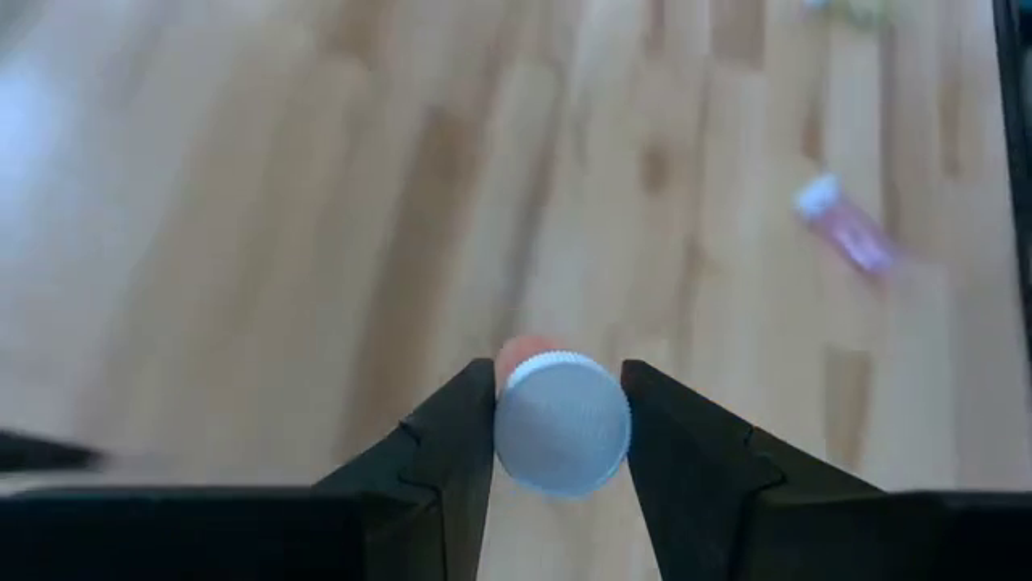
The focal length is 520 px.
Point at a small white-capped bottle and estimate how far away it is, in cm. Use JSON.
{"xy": [560, 422], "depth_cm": 9.5}
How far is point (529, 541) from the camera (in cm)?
26.1
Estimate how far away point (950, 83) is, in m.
0.382
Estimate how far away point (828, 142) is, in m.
0.355
